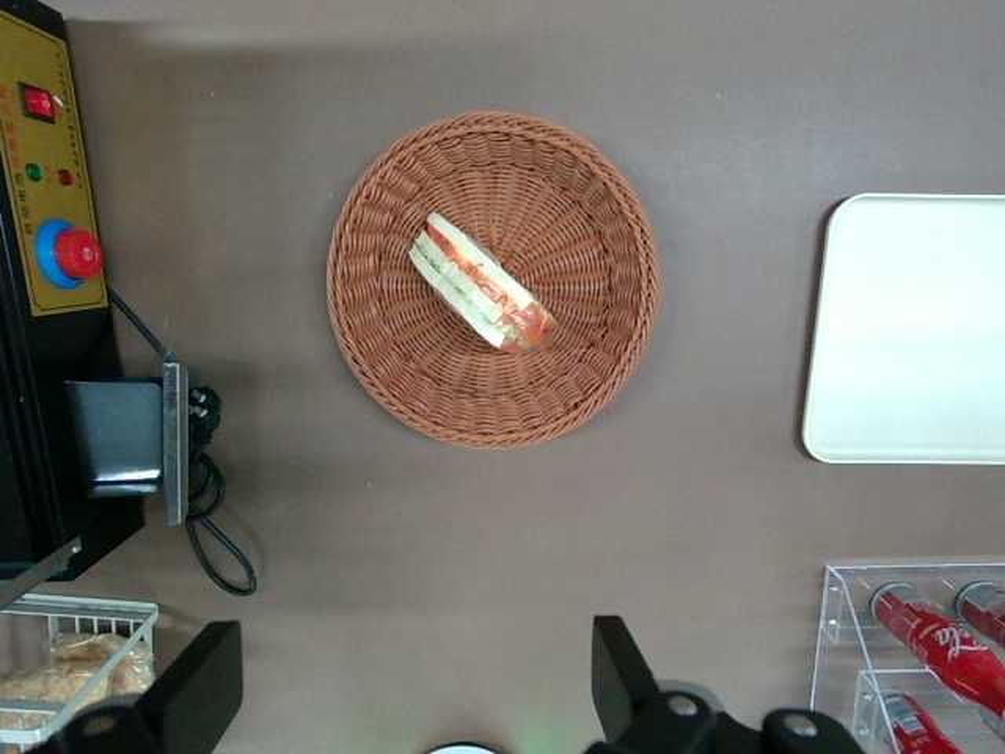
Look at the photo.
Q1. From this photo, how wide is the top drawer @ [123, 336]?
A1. Can't see any top drawer.

Q2. Point to a sandwich, then give the depth in millimeters.
A2. [484, 283], 486 mm

Q3. From this photo, how wide is the basket @ [589, 371]?
A3. Approximately 290 mm.

